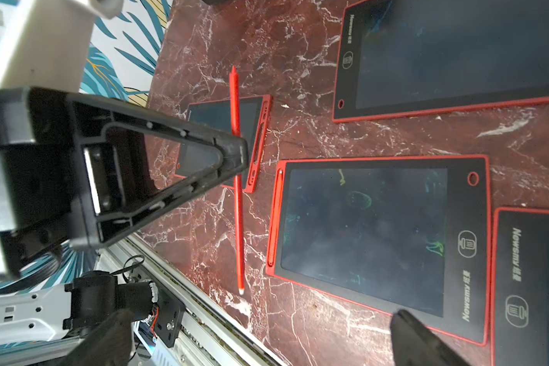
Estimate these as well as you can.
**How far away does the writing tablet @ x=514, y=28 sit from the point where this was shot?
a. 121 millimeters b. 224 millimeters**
b. 224 millimeters

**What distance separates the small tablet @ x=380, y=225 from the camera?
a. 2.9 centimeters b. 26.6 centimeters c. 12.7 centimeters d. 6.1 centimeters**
b. 26.6 centimeters

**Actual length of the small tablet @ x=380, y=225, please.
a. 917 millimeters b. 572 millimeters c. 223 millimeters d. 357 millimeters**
c. 223 millimeters

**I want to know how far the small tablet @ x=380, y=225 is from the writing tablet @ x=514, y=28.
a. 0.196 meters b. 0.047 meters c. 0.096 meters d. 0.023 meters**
a. 0.196 meters

